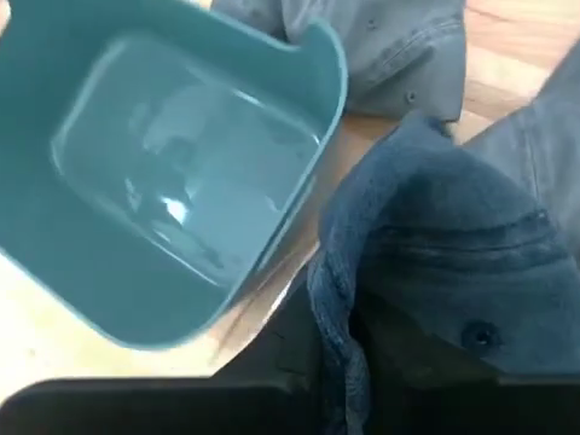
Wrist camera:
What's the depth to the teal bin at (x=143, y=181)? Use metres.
0.327 metres
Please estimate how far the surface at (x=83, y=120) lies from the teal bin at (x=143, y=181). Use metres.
0.088 metres
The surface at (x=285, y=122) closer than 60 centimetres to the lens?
yep
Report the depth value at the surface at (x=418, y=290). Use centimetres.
11.5 centimetres
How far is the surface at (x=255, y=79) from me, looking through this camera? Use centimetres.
28.9 centimetres
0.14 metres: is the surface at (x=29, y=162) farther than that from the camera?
yep
